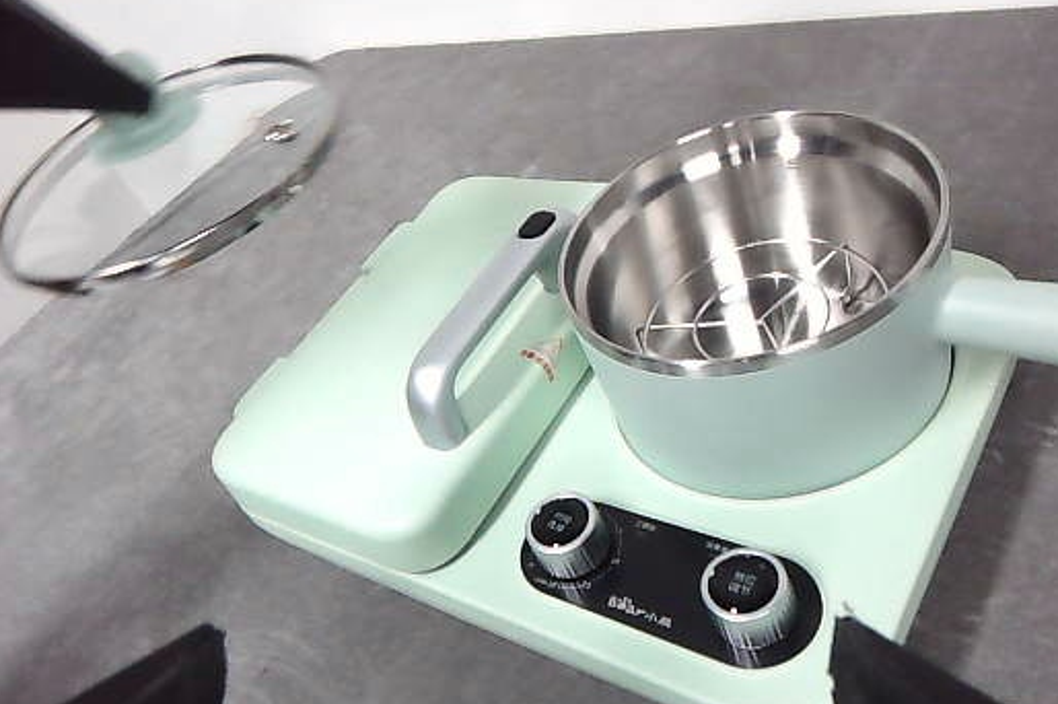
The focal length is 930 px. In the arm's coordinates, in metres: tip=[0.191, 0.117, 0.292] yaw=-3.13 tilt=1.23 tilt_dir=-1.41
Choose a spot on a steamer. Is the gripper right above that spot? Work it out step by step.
Steamer: pixel (758, 332)
Going straight down, the gripper lands: below the picture
Error right in the picture ≈ 0.041 m
Error up in the picture ≈ 0.264 m
Picture right, in the arm's axes = (cos(yaw), sin(yaw)) = (cos(-3.13), sin(-3.13)) = (-1.000, -0.012)
Picture up, in the arm's axes = (-sin(yaw), cos(yaw)) = (0.012, -1.000)
Move = error right · picture right + error up · picture up = 0.041 · (-1.000, -0.012) + 0.264 · (0.012, -1.000) = (-0.038, -0.264) m
Goal = tip + move = (0.191, 0.117) + (-0.038, -0.264) = (0.153, -0.147) m
Distance to move = √((-0.038)² + (-0.264)²) = 0.267 m
Lined up (within 0.02 m)? 0.267 ≥ 0.02, so no
